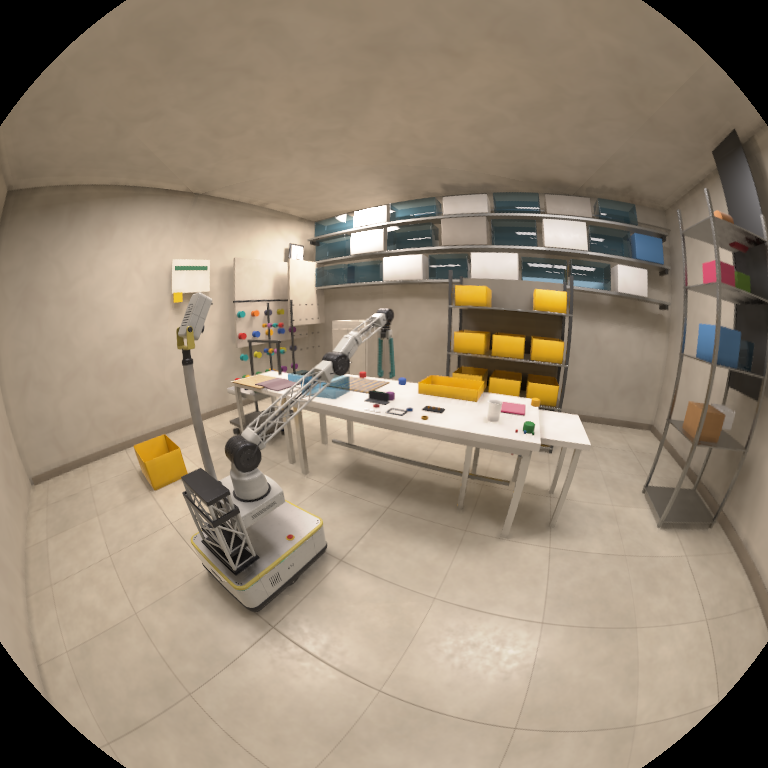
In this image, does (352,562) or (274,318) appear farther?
(274,318)

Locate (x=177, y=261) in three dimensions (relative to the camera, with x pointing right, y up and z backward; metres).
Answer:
(-2.625, 1.557, -2.622)

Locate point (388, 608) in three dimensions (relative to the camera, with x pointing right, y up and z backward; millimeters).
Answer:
(23, -1145, -1100)

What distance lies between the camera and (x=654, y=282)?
2.387 meters

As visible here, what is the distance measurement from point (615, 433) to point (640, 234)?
2.659 metres

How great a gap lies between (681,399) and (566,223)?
2.668 metres

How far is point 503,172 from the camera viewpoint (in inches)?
101.20

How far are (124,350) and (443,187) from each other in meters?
4.775

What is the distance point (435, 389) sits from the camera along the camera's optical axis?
2113mm

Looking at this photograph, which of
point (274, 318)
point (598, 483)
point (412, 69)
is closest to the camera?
point (412, 69)

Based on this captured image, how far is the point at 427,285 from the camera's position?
4108 mm

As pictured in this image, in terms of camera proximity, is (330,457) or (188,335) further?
(330,457)

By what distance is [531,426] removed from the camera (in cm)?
140.9

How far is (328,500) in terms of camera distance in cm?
200.7

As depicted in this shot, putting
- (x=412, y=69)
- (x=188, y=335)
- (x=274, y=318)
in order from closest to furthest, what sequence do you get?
1. (x=188, y=335)
2. (x=412, y=69)
3. (x=274, y=318)

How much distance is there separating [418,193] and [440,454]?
3.736 metres

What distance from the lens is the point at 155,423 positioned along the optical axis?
9.107ft

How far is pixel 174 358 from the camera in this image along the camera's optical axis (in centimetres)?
296.5

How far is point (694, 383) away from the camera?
177.5cm

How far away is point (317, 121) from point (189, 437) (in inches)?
149.11

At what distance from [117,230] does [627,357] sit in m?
6.825

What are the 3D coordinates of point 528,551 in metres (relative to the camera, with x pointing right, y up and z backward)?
(0.922, -1.069, -1.389)

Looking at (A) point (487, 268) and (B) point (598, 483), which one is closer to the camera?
(B) point (598, 483)
